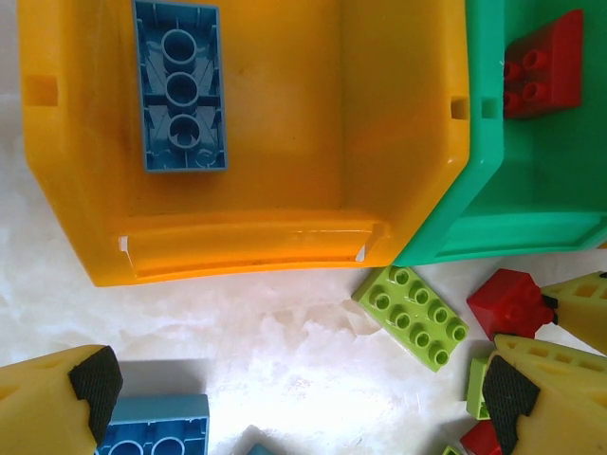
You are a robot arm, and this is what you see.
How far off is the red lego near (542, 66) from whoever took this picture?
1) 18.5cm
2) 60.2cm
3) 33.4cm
1
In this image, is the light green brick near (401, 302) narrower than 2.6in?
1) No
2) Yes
2
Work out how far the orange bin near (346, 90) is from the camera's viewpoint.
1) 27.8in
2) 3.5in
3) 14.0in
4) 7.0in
4
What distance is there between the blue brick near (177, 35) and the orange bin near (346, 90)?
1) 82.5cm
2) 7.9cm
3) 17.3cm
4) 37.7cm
2
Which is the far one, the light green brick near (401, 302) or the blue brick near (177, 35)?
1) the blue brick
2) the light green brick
2
